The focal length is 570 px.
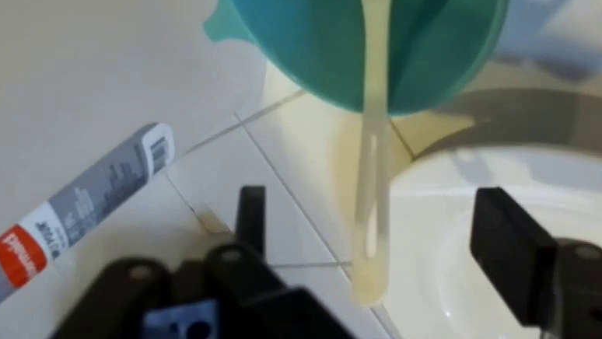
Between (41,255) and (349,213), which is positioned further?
(349,213)

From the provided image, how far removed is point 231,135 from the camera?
37.6 centimetres

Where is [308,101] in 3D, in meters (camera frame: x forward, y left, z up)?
(0.305, -0.004, 0.037)

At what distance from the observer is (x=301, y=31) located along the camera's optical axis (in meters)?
0.194

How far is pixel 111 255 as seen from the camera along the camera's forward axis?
1.462 ft

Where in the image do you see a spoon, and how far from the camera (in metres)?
(376,68), 0.172 metres

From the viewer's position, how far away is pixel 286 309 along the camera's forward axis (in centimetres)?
9.7

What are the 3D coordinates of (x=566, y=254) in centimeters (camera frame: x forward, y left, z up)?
(12.7, -5.7, -1.8)

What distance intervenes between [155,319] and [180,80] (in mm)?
177

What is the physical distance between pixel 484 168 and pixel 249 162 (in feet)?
0.634

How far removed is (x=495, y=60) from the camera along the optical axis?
221 millimetres

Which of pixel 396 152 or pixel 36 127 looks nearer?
pixel 36 127

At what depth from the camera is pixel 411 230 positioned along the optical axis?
274mm

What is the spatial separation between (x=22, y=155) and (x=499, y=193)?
0.174 meters

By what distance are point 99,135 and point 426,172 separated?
0.452 ft

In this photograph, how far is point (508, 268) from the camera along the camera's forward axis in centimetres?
14.8

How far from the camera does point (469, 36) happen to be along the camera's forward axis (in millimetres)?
160
